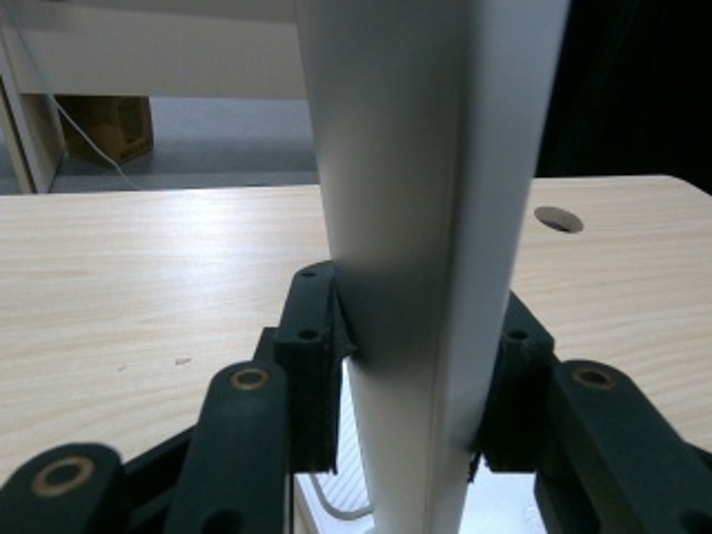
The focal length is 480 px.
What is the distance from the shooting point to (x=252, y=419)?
6.1 cm

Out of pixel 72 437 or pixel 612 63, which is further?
pixel 612 63

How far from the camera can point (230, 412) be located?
62 millimetres

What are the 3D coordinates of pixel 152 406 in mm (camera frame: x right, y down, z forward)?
(-108, 74, 254)

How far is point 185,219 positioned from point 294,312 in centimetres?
34.1

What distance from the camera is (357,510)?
21.5 centimetres

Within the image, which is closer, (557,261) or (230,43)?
(557,261)

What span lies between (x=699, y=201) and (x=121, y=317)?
635mm

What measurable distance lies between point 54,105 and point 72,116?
60 mm

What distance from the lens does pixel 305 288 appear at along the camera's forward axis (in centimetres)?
9.6

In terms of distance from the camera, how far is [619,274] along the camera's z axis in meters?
0.422

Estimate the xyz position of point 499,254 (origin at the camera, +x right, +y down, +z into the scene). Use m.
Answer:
(0.017, -0.001, 0.058)

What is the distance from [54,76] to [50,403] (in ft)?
4.796

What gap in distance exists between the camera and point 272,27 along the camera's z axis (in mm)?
1427

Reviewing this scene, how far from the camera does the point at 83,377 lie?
0.262 m

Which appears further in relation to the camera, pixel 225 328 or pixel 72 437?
pixel 225 328

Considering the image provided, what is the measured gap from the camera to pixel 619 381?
0.068 meters

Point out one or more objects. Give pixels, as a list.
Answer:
- stem (430,277)
